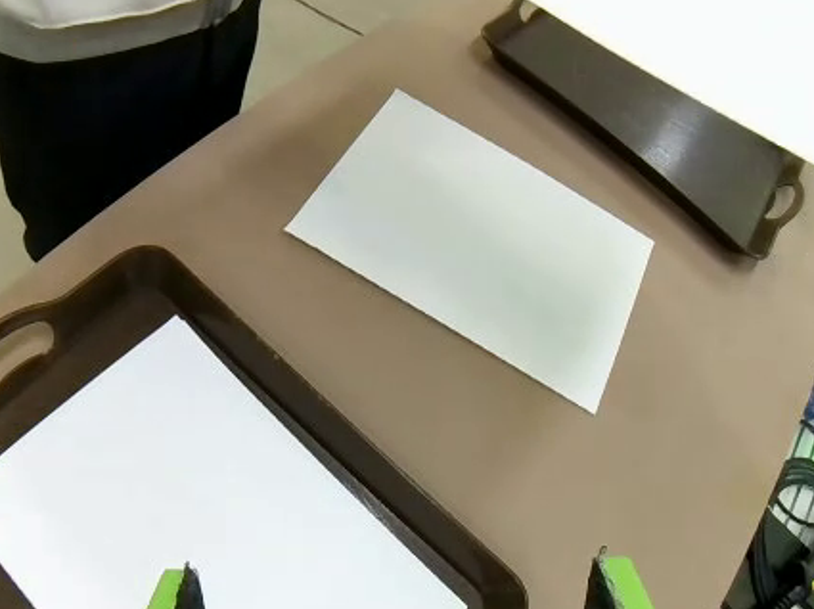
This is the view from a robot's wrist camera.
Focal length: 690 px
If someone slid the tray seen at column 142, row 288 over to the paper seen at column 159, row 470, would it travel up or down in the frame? Down
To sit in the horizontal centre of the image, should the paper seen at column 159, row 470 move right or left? Right
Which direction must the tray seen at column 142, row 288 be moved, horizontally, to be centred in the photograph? Right
